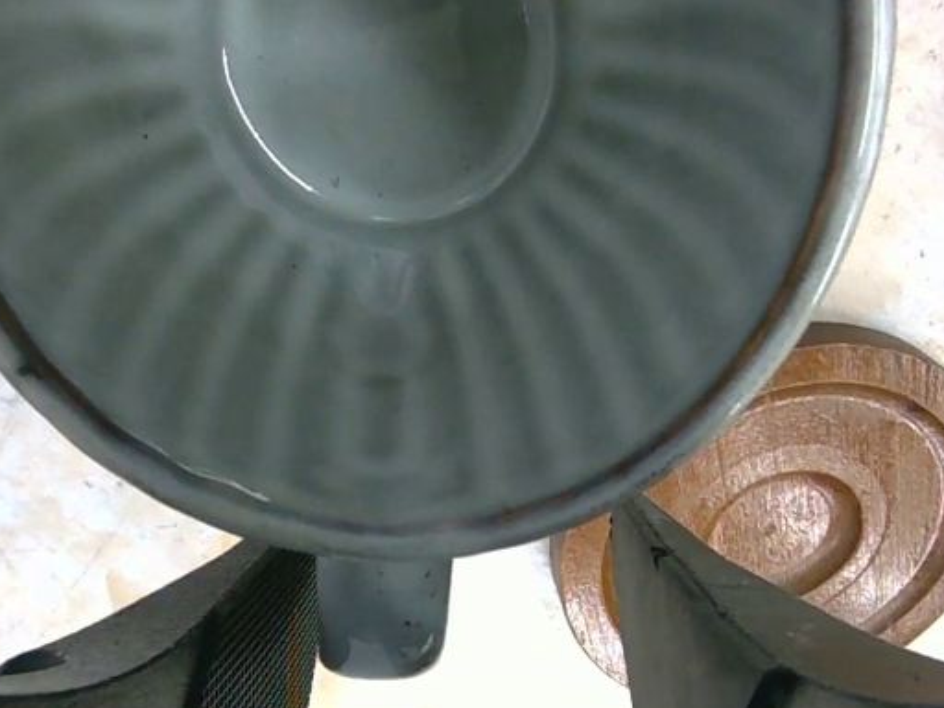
Tell me how far the end effector's fingertips are from the grooved brown coaster at (839, 493).
9.7 cm

fingertips to the plain grey cup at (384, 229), forward component along the tool axis only?
1.5 cm

